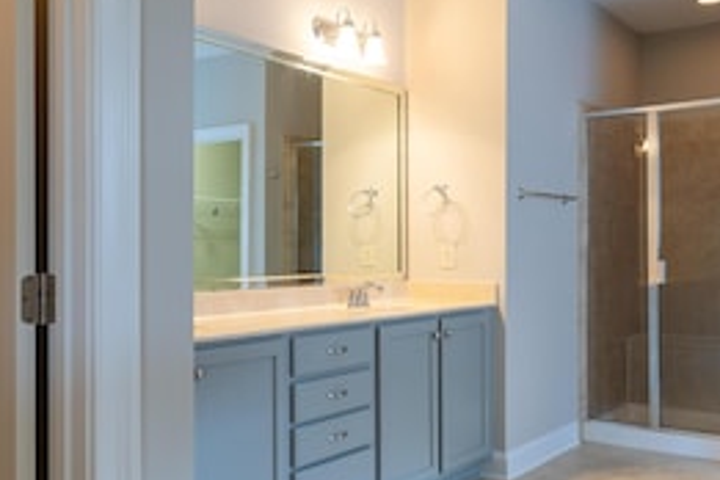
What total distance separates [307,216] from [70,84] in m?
2.19

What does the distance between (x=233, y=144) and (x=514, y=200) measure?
145 cm

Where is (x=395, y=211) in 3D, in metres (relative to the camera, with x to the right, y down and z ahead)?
(0.18, -0.14, 4.01)

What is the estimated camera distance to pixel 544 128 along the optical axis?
4.18 m

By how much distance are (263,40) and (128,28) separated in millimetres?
2007

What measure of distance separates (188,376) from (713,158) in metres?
3.72

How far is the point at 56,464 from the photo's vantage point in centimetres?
130

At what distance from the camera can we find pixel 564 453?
4.24 m

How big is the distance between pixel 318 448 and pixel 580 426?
2.25 meters

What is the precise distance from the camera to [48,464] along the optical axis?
1.33 metres

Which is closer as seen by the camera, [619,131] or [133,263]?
[133,263]

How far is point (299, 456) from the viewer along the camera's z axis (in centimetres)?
266

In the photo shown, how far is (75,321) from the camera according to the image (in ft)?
4.24

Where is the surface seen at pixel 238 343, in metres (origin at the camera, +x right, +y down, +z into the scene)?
(-0.37, 0.32, 2.42)

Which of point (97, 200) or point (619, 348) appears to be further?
point (619, 348)

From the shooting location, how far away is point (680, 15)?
500cm

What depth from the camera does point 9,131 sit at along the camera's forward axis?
4.39 feet

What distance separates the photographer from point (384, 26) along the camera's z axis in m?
4.00

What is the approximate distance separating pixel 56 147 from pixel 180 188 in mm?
230

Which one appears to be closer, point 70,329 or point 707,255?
point 70,329

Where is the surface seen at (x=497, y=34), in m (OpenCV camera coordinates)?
(0.66, -0.98, 3.87)
